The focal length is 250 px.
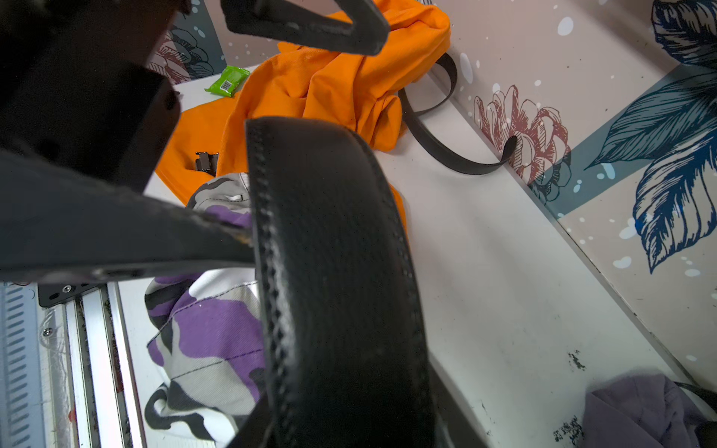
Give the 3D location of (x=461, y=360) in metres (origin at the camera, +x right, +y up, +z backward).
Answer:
(0.157, -0.194, -0.376)

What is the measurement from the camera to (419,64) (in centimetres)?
41.8

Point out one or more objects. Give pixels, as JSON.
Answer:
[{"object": "belt", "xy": [333, 271]}]

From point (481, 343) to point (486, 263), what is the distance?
0.416 feet

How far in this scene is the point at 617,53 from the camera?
1.220ft

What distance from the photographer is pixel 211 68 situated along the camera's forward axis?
59.2 cm

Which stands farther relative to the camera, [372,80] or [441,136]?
[441,136]

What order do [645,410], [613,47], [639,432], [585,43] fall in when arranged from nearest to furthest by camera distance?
[639,432]
[645,410]
[613,47]
[585,43]

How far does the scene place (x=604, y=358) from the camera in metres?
0.403

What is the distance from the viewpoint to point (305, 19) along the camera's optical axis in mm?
119

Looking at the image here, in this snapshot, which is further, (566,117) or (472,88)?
(472,88)

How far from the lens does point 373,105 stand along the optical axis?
464mm

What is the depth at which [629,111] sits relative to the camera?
382 mm

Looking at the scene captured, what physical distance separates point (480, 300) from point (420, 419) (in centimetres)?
41.2

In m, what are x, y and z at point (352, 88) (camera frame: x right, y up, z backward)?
(-0.007, 0.208, -0.422)

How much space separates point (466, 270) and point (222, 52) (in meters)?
0.683

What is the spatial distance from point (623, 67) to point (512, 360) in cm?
44.1

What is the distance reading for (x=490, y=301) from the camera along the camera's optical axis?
1.373 feet
